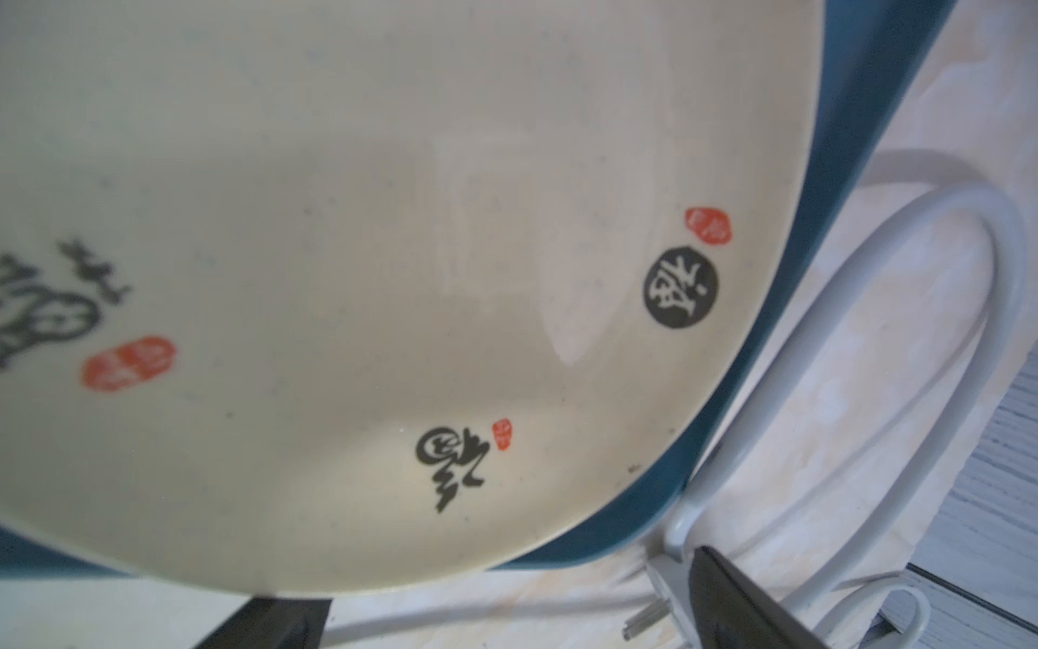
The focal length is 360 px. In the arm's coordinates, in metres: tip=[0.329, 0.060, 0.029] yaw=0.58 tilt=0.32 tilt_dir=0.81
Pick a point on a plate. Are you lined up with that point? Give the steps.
Plate: at (393, 225)
Going straight down, the gripper lands at: (497, 491)
Offset right in the image ≈ -0.021 m
Offset up in the image ≈ 0.074 m
Image right, in the arm's axes = (cos(yaw), sin(yaw)) = (cos(0.58), sin(0.58)) = (0.836, 0.548)
Image up, in the arm's axes = (-sin(yaw), cos(yaw)) = (-0.548, 0.836)
Move = offset right × image right + offset up × image up = -0.021 × (0.836, 0.548) + 0.074 × (-0.548, 0.836) = (-0.058, 0.050) m
New position = tip + move = (0.329, 0.060) + (-0.058, 0.050) = (0.271, 0.110) m
Distance to move = √((-0.058)² + 0.050²) = 0.077 m
Lined up (within 0.02 m)? 0.077 ≥ 0.02, so no
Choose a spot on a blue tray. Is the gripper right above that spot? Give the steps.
Blue tray: at (876, 68)
Going straight down, the gripper lands at: (497, 491)
Offset right in the image ≈ 0.085 m
Offset up in the image ≈ 0.104 m
Image right, in the arm's axes = (cos(yaw), sin(yaw)) = (cos(0.58), sin(0.58)) = (0.836, 0.548)
Image up, in the arm's axes = (-sin(yaw), cos(yaw)) = (-0.548, 0.836)
Move = offset right × image right + offset up × image up = 0.085 × (0.836, 0.548) + 0.104 × (-0.548, 0.836) = (0.014, 0.134) m
New position = tip + move = (0.329, 0.060) + (0.014, 0.134) = (0.343, 0.194) m
Distance to move = √(0.014² + 0.134²) = 0.135 m
Lined up (within 0.02 m)? 0.135 ≥ 0.02, so no
